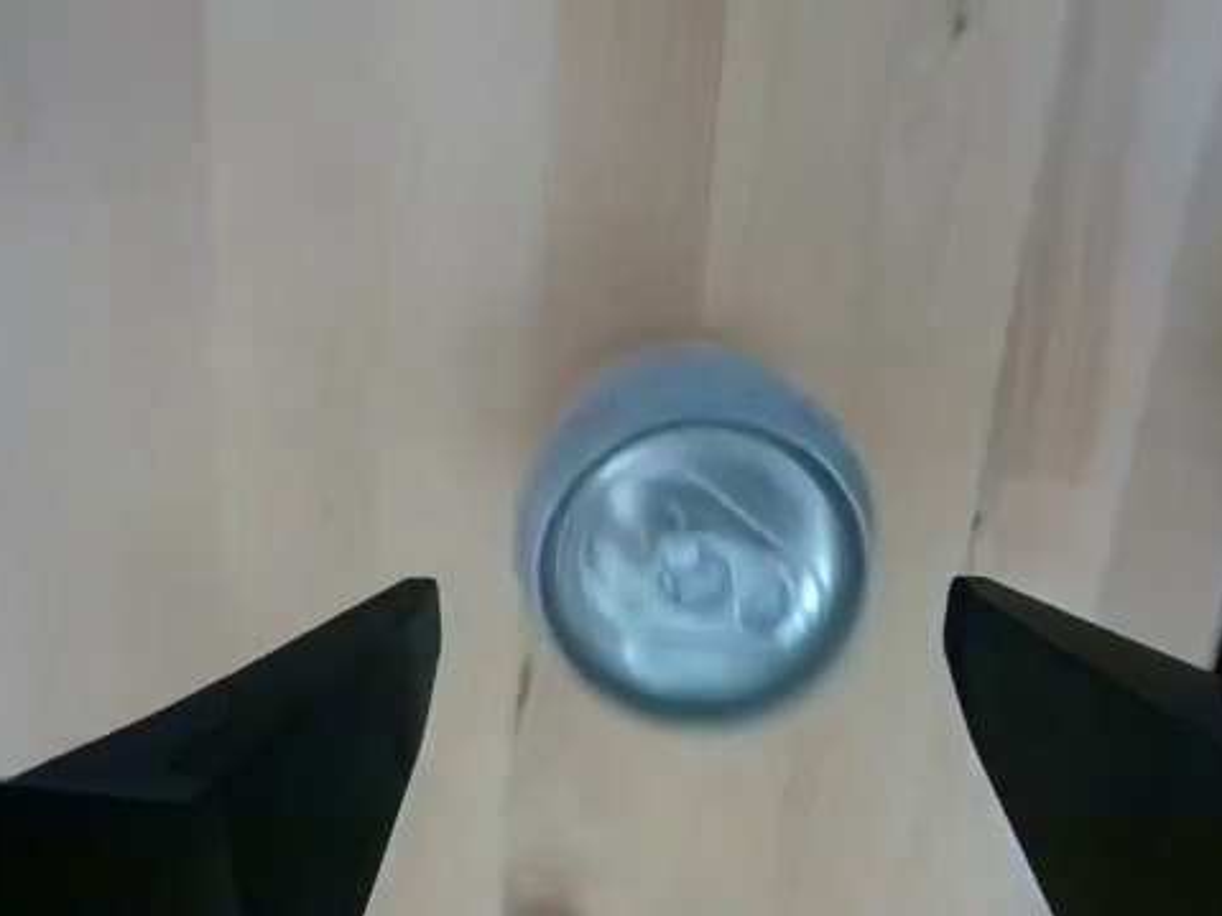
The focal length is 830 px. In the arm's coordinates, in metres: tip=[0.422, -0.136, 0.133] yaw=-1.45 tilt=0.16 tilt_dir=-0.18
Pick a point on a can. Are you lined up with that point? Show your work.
Can: pixel (692, 539)
Where the gripper would land: (663, 557)
Error right in the picture ≈ 0.005 m
Error up in the picture ≈ 0.002 m
Picture right, in the arm's axes = (cos(yaw), sin(yaw)) = (cos(-1.45), sin(-1.45)) = (0.121, -0.993)
Picture up, in the arm's axes = (-sin(yaw), cos(yaw)) = (0.993, 0.121)
Move = error right × picture right + error up × picture up = 0.005 × (0.121, -0.993) + 0.002 × (0.993, 0.121) = (0.003, -0.005) m
Goal = tip + move = (0.422, -0.136) + (0.003, -0.005) = (0.425, -0.141) m
Distance to move = √(0.003² + (-0.005)²) = 0.006 m
Lined up (within 0.02 m)? 0.006 < 0.02, so yes
